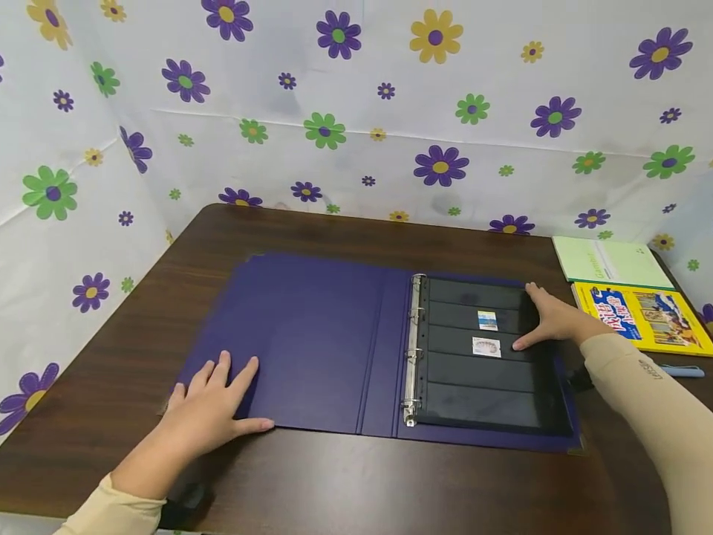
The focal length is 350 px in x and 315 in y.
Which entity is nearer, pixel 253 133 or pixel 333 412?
pixel 333 412

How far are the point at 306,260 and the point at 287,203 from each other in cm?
18.9

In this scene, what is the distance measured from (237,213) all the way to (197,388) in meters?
0.452

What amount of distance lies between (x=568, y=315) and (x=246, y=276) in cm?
52.7

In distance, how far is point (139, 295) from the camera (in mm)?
631

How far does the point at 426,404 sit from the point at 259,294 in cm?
33.2

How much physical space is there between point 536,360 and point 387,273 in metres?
0.301

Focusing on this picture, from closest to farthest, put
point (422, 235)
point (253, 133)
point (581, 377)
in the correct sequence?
point (581, 377) < point (253, 133) < point (422, 235)

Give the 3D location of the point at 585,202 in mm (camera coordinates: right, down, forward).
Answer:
(451, -142, 631)

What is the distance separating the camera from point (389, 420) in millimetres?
455

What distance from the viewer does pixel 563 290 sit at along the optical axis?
1.999ft

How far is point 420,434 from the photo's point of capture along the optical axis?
439 millimetres

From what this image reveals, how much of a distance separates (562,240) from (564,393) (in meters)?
0.385

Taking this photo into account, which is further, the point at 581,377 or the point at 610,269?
the point at 610,269

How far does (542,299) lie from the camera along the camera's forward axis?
1.752ft

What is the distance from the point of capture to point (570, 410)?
17.57 inches

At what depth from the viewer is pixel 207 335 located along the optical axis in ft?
1.828

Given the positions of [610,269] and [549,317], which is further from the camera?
[610,269]

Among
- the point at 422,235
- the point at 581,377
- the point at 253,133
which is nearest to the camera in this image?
the point at 581,377

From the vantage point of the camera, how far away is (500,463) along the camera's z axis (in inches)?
16.41

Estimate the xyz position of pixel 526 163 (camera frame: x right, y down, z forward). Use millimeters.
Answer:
(302, -207, 584)

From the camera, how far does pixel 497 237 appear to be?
73.7cm

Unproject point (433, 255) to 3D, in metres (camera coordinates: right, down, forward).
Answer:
(0.156, -0.027, 0.684)
